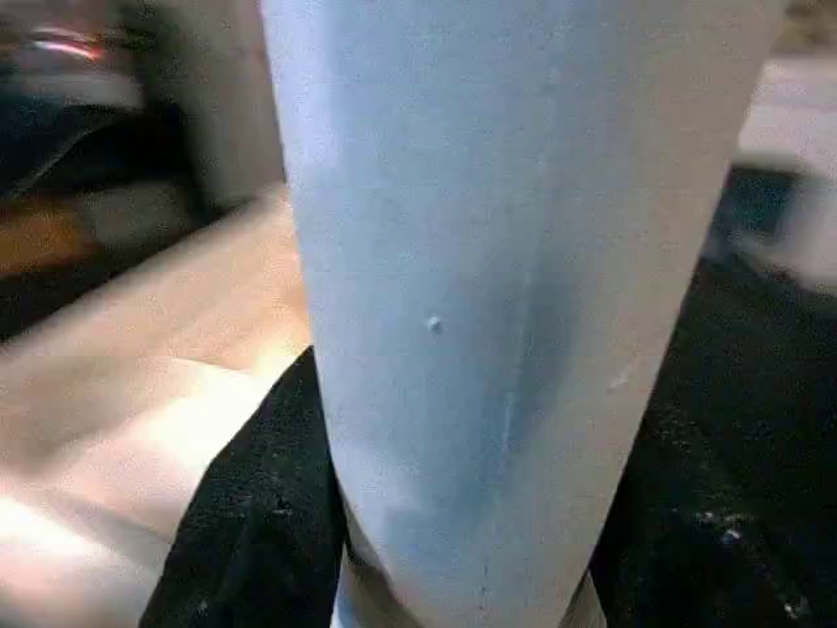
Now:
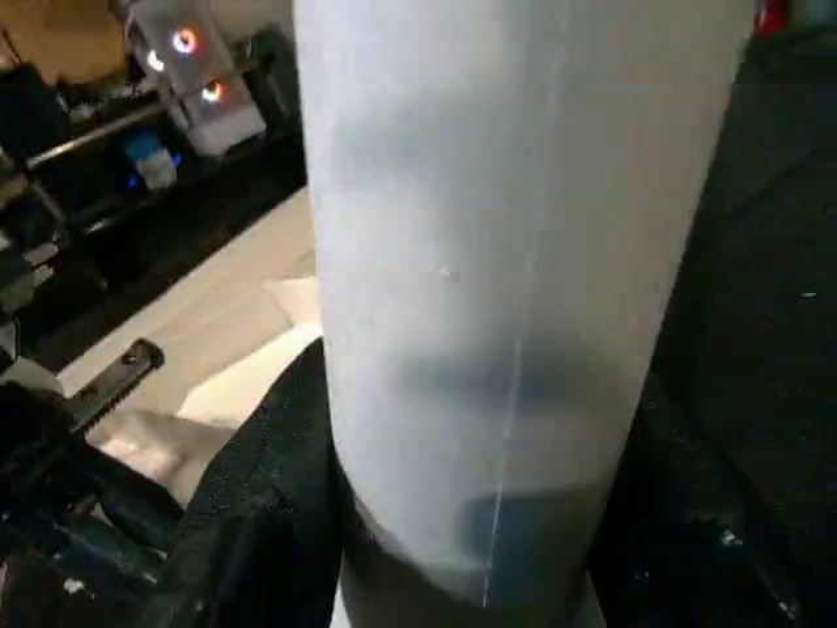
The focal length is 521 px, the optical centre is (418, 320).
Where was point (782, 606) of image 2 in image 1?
on the gripper
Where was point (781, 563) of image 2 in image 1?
on the gripper
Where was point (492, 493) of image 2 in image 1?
out of view
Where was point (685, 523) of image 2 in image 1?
on the gripper
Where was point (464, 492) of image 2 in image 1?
out of view
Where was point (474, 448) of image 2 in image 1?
out of view
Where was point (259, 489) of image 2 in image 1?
on the gripper
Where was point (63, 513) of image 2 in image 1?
out of view
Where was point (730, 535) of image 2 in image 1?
on the gripper
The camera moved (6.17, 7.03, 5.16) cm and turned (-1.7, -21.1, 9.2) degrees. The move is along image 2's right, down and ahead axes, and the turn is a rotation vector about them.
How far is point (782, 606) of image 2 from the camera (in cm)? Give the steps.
Same point in image 1: it moves with the camera, so can't triangulate
Estimated depth ≈ 5.3 cm
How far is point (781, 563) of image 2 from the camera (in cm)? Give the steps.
Same point in image 1: it moves with the camera, so can't triangulate
Estimated depth ≈ 5.6 cm
